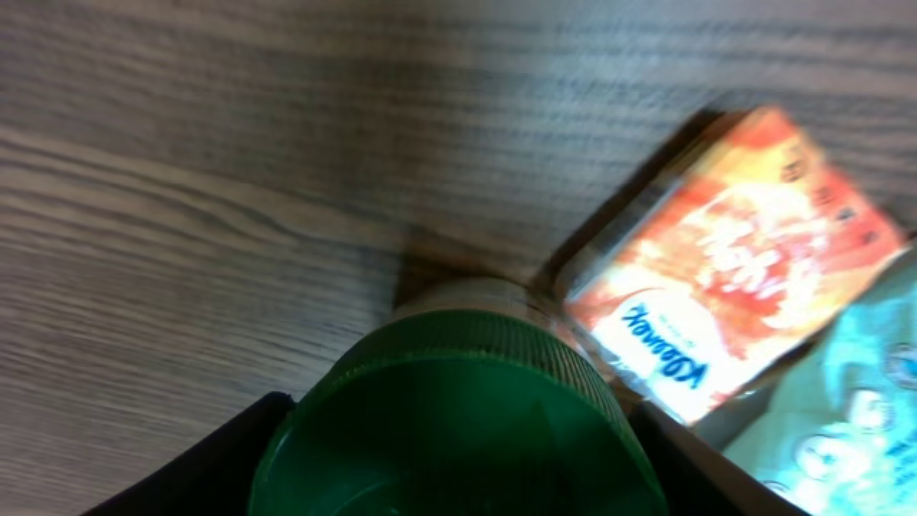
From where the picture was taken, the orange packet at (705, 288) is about 12.4 centimetres away.
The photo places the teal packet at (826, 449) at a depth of 13.1 centimetres.
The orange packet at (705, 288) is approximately 7.5 centimetres in width.
